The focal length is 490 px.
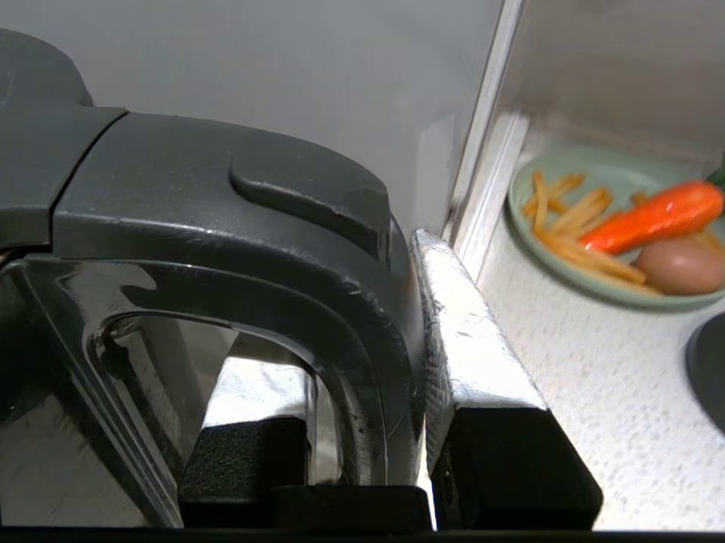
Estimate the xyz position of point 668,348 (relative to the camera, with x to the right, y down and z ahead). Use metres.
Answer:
(0.234, 0.060, 0.394)

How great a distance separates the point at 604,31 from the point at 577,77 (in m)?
0.041

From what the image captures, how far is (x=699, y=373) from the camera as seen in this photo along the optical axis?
14.29 inches

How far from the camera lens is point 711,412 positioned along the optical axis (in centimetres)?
35.1

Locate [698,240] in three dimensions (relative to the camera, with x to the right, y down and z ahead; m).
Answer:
(0.288, -0.026, 0.444)

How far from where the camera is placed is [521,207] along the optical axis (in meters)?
0.482

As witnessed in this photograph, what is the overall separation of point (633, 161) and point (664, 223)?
9.3 centimetres

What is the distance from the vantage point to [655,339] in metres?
0.399

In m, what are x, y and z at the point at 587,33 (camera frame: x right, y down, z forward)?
(0.194, -0.206, 0.440)

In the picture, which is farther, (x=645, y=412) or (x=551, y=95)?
(x=551, y=95)

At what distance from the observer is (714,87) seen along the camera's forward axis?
440 millimetres

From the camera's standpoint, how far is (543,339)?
0.394 meters

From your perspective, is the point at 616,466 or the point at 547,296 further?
the point at 547,296

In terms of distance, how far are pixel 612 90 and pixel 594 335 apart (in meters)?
0.228

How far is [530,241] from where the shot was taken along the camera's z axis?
43.6 cm

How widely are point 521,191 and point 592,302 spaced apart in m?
0.134

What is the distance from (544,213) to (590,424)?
0.199 metres

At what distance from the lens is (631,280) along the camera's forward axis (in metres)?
0.410

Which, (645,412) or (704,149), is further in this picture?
(704,149)

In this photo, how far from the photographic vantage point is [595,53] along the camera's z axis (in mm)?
449

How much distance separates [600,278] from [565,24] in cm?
22.3
